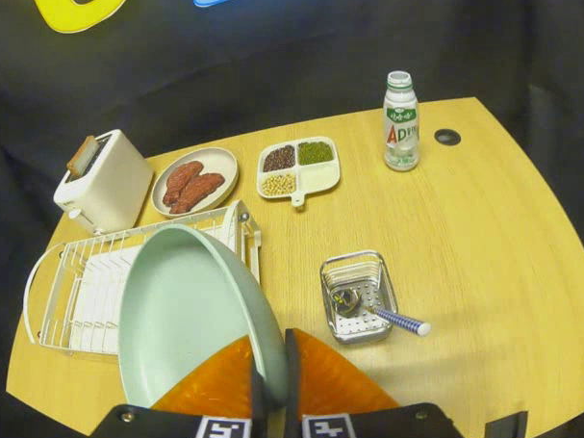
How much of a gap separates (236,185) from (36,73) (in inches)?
26.38

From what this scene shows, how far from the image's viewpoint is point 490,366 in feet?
0.92

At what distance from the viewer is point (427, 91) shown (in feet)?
2.36

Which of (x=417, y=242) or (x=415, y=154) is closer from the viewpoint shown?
(x=417, y=242)

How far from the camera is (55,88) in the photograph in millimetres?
585

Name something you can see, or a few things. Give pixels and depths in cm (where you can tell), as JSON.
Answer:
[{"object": "wooden table", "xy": [501, 256], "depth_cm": 37.6}, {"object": "white toaster", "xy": [103, 181], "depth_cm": 51.8}, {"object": "small metal basket", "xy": [359, 296], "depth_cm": 37.4}, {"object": "spoon", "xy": [391, 319]}, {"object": "white wire dish rack", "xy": [78, 295]}, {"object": "pale green plate", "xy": [184, 309], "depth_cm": 20.7}]

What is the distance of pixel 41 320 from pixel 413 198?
2.648 ft

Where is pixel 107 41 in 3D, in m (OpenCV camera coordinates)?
(-0.433, -0.478, 0.533)

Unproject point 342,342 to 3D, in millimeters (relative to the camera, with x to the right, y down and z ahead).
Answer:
(60, 165, 339)

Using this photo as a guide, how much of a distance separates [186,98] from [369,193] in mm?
528

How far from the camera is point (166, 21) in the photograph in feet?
1.73

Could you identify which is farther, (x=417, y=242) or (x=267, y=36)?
(x=267, y=36)

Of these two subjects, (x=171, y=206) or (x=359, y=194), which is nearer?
(x=359, y=194)

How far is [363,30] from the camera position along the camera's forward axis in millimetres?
587

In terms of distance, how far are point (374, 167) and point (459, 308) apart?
331 millimetres

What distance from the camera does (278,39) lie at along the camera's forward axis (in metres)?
0.60

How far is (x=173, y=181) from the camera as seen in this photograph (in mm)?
642

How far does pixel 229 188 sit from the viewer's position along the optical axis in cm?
58.4
